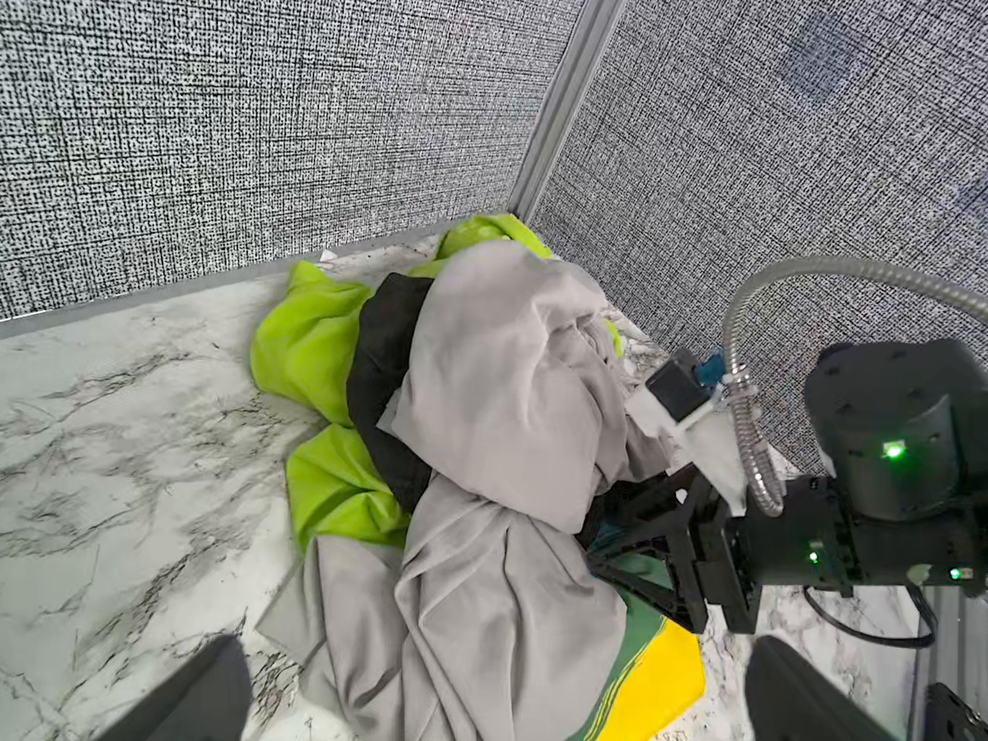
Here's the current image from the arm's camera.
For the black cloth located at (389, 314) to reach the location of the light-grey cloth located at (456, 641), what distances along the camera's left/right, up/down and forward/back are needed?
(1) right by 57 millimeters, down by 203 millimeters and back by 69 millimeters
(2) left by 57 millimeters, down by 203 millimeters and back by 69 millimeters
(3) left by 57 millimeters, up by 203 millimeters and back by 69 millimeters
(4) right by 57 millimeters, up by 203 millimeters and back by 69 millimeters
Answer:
(1) right by 57 millimeters, down by 203 millimeters and back by 69 millimeters
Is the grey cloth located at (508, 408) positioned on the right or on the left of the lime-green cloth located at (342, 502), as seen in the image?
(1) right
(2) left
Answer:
(1) right
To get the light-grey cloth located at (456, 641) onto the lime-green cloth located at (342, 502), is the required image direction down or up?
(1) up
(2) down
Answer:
(1) up
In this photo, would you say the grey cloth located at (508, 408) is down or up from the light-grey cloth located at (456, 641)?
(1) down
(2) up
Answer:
(2) up
